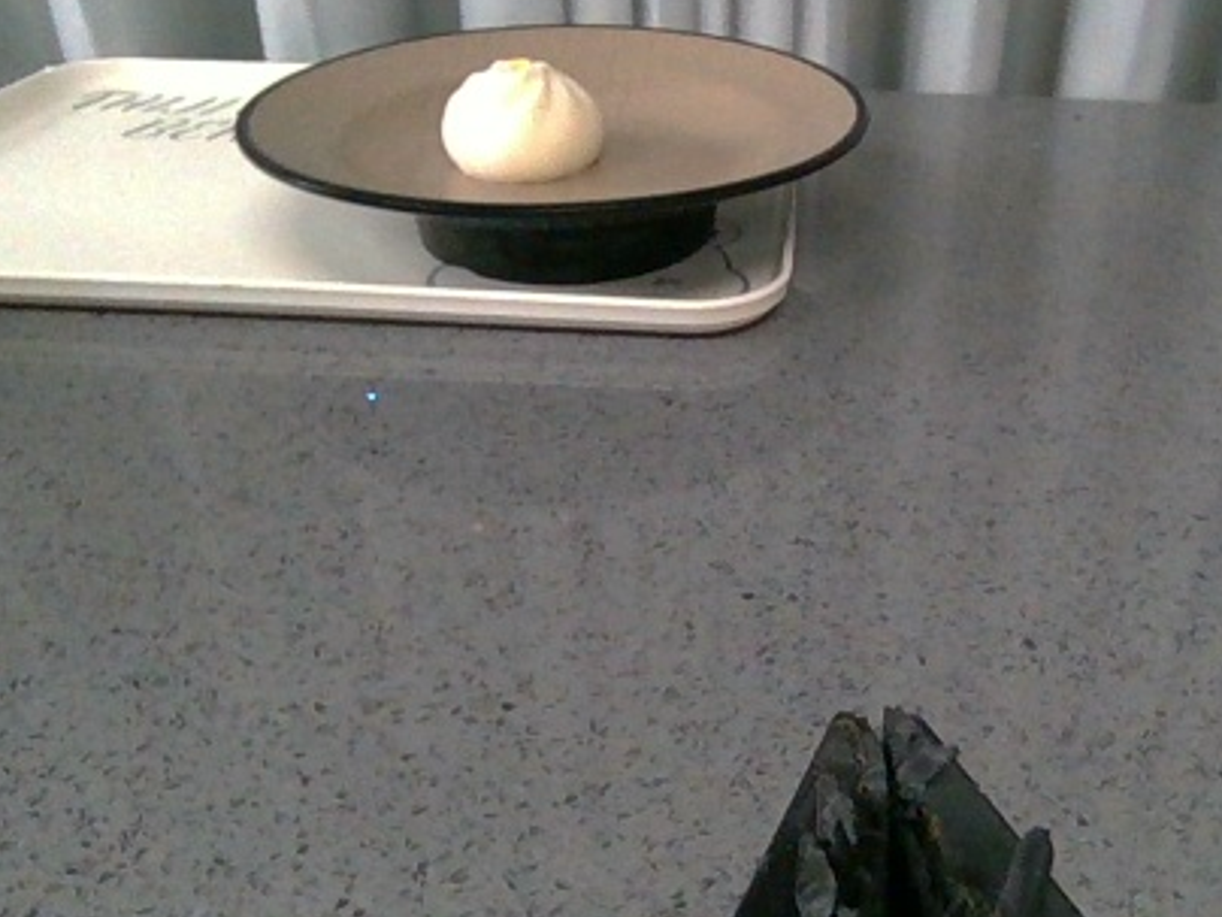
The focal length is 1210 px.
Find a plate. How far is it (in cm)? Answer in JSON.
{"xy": [712, 119], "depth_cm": 50.9}
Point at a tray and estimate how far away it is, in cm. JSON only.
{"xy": [95, 186], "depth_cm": 52.9}
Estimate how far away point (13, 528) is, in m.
0.311
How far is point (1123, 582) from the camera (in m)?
0.297
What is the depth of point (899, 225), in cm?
51.2
